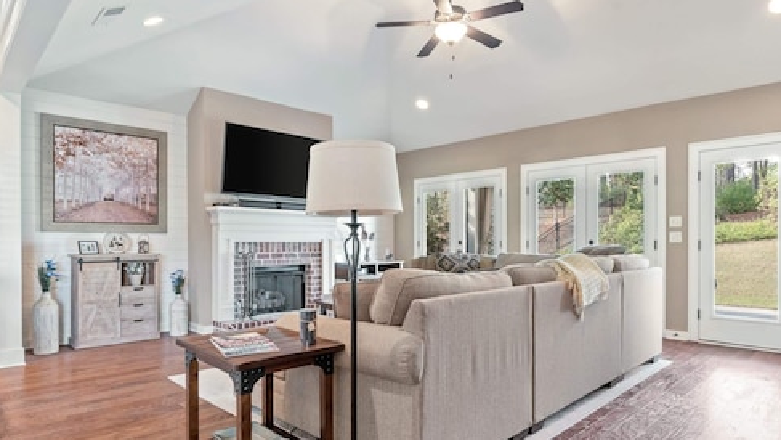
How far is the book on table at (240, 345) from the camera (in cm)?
206.8
